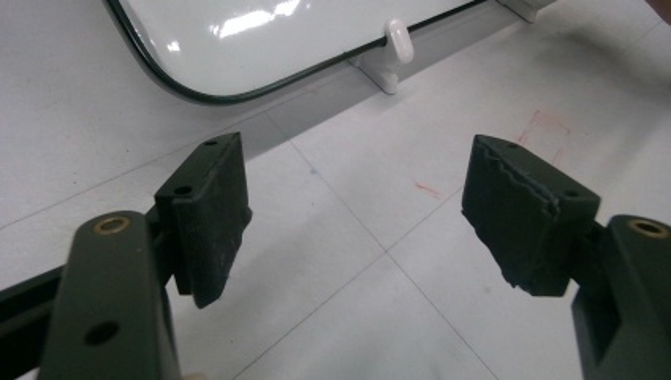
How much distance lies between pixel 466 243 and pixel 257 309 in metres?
0.10

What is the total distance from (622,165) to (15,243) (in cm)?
31.0

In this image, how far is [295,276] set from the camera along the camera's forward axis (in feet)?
0.45

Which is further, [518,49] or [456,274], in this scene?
[518,49]

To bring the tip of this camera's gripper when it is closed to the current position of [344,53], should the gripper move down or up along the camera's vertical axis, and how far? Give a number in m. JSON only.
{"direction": "up", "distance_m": 0.061}

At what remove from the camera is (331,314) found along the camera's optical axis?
131 mm

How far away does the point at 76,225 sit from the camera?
128 millimetres

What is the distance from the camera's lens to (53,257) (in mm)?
120

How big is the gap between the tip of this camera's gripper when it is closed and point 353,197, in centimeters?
5.4

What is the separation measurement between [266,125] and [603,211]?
190 millimetres

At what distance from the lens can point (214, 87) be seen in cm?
13.1

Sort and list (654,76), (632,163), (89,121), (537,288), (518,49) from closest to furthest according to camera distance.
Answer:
1. (537,288)
2. (89,121)
3. (632,163)
4. (518,49)
5. (654,76)

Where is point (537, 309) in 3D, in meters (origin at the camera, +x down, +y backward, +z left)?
(0.052, -0.150, -0.089)

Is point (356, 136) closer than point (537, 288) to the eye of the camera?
No

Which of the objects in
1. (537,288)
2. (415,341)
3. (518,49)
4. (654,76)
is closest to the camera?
(537,288)

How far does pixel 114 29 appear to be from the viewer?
0.18 metres

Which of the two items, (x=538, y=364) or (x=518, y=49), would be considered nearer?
(x=538, y=364)

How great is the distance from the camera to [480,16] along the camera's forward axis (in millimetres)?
270

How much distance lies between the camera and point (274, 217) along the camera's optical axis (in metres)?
0.15

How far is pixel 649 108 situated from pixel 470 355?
0.25 m

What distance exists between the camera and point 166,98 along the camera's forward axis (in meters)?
0.17

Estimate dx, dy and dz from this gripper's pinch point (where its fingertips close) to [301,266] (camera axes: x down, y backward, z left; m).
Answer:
(0.035, -0.030, 0.018)

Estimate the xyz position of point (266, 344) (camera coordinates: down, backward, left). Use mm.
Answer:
(54, -121, 24)

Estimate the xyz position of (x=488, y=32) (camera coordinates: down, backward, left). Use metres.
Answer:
(-0.121, -0.261, -0.117)

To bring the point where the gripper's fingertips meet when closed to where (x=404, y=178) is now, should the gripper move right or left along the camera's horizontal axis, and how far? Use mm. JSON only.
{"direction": "right", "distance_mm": 30}

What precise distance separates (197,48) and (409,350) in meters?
0.14

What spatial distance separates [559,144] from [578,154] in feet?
0.04
